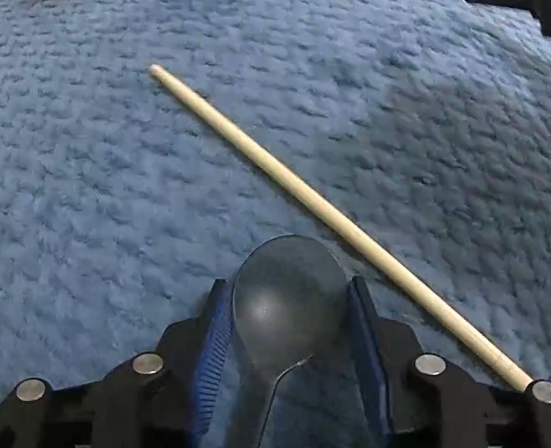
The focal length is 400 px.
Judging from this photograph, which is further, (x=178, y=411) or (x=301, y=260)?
(x=301, y=260)

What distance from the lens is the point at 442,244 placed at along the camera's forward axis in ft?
0.455

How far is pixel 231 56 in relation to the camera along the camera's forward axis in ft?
0.614

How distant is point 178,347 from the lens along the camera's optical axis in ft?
0.282

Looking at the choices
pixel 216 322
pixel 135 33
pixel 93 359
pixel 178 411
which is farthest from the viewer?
pixel 135 33

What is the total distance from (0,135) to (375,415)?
0.686 feet

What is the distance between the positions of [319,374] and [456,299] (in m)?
0.055

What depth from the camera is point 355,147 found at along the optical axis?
0.521ft

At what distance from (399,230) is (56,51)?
21.6 cm

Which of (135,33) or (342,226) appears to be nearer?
(342,226)

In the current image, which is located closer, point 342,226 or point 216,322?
point 216,322

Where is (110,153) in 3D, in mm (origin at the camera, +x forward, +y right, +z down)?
(160, -72, -30)

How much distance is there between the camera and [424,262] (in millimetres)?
136

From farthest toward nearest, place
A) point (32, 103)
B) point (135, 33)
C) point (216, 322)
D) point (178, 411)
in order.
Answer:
point (135, 33)
point (32, 103)
point (216, 322)
point (178, 411)

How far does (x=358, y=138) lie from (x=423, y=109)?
38 millimetres

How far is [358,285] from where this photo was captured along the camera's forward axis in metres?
0.114

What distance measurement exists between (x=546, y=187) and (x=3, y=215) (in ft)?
0.800

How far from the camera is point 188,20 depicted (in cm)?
20.4

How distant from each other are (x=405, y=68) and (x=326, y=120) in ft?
0.186

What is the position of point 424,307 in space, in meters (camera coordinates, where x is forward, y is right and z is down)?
(0.127, 0.050, 0.029)

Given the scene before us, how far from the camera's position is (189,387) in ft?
0.245

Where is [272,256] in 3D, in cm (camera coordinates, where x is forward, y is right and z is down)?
(12.9, -0.1, 1.1)

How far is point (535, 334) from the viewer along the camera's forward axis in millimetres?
120
